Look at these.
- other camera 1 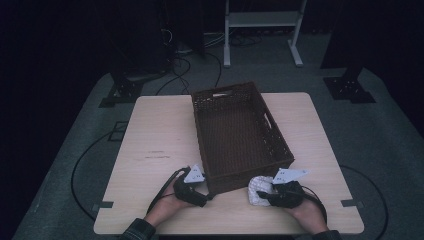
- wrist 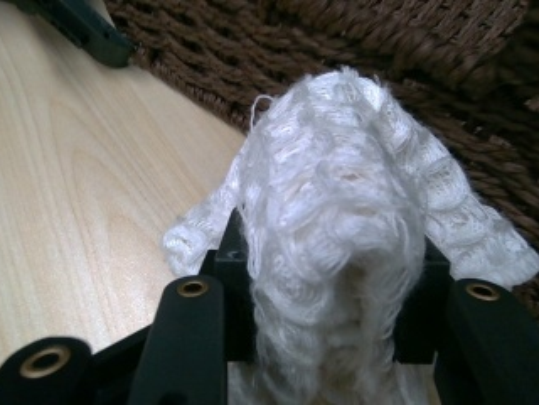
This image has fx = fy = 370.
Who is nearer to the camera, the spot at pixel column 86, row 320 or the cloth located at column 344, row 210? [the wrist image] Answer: The cloth located at column 344, row 210.
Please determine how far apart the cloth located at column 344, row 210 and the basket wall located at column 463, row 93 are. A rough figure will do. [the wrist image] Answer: About 4 centimetres.
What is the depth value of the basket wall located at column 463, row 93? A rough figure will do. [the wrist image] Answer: About 8 centimetres.
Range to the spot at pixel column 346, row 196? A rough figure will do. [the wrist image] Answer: About 7 centimetres.
